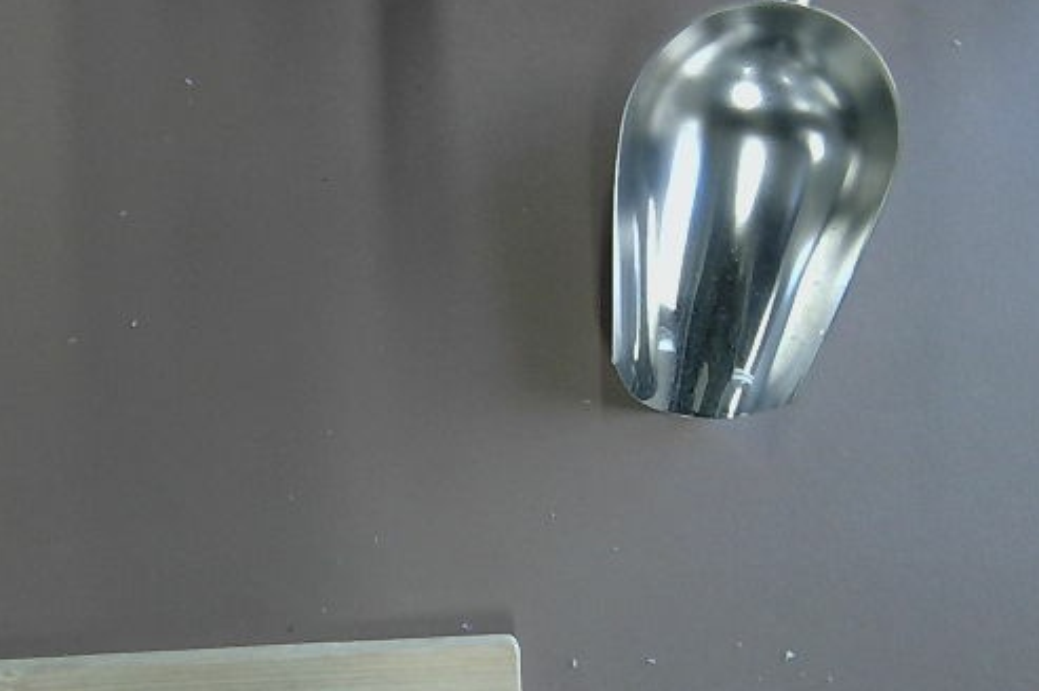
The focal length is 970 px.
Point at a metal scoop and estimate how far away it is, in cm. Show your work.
Pixel: (761, 121)
Edges: (622, 130), (896, 143)
Size in pixels = sqrt((896 - 622)^2 + (143 - 130)^2) = 274 px
True size ≈ 9.4 cm
Depth = focal length * true size / size in pixels = 970 * 9.4 / 274 = 33.3 cm
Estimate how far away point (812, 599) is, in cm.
36.8
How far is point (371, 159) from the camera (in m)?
0.38
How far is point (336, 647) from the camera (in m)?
0.35
